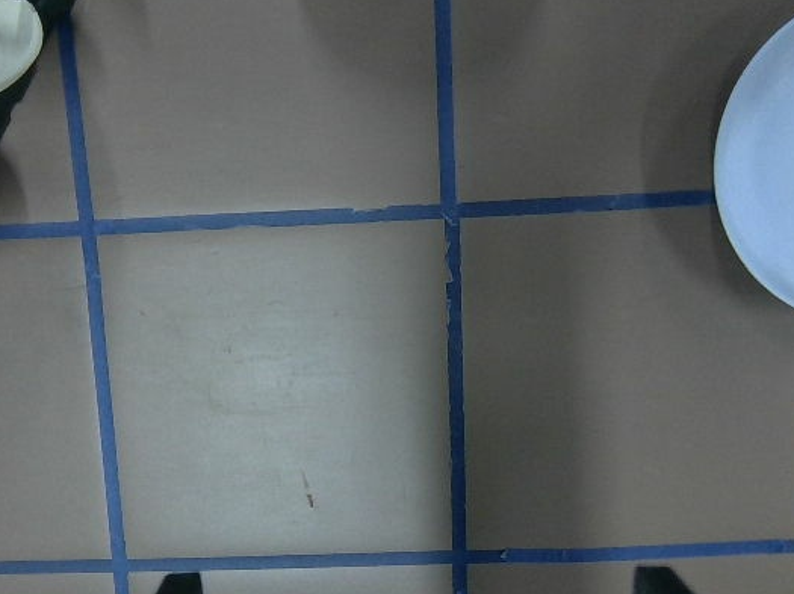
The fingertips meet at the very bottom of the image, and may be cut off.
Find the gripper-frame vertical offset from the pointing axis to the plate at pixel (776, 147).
up: 144 mm
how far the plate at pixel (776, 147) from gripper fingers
415 mm
